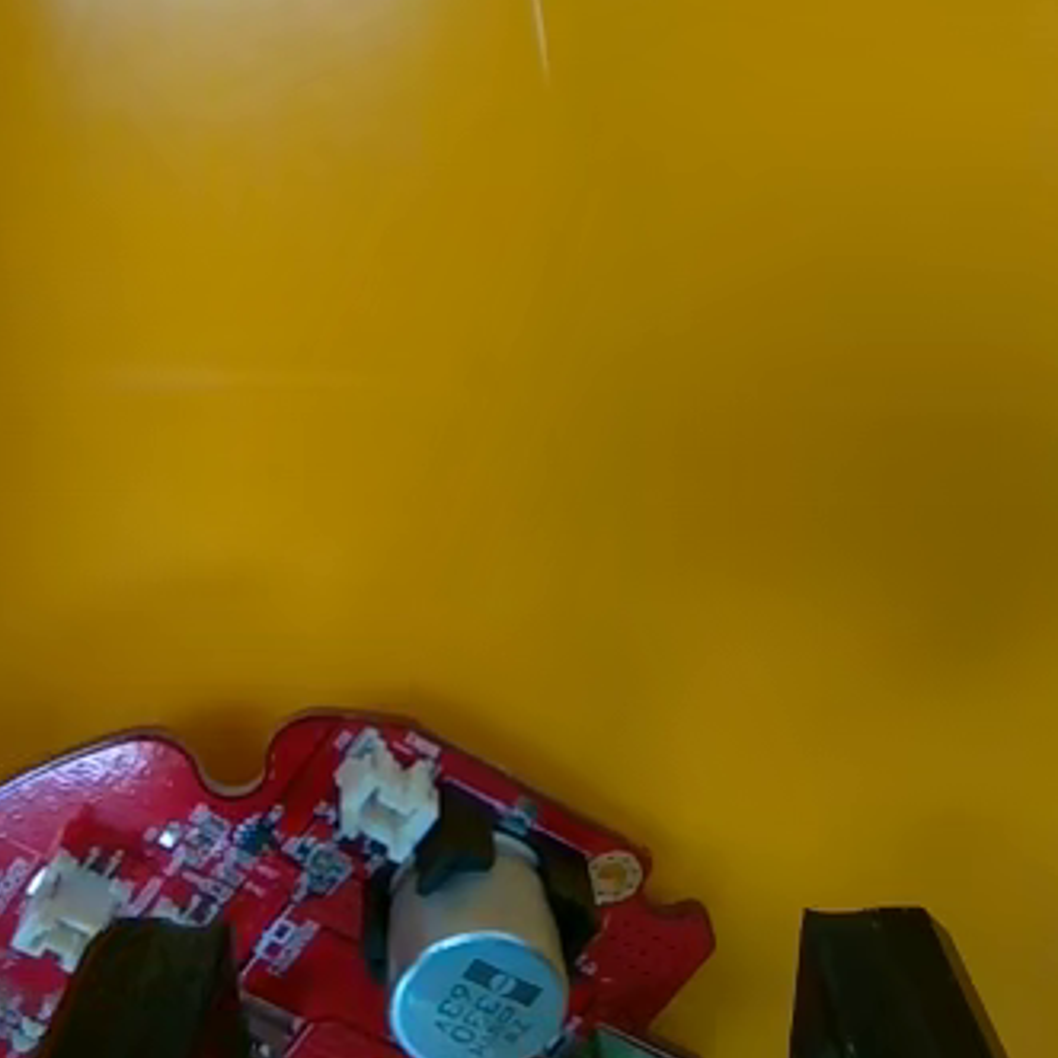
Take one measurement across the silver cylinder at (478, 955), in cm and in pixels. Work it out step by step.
True span ≈ 1.4 cm
Endpoints: (391, 955), (560, 955)
Span in pixels = 560 − 391 = 169 px
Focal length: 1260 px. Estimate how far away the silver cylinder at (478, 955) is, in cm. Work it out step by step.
Depth = focal length × true span / span in pixels = 1260 × 1.4 / 169 = 10.4 cm
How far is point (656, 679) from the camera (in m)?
0.129
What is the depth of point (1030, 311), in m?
0.121
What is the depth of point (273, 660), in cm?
12.9
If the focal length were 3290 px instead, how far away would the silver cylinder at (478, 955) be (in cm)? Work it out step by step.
Depth = focal length × true span / span in pixels = 3290 × 1.4 / 169 = 27.3 cm
